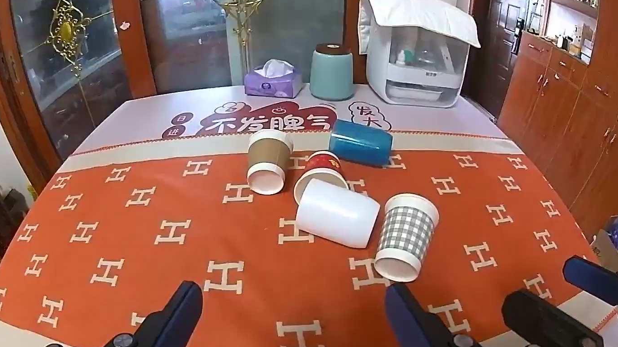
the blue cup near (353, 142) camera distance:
17.6 inches
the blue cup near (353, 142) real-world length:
4.1 inches
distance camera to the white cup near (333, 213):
13.1 inches
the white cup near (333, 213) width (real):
2.6 inches
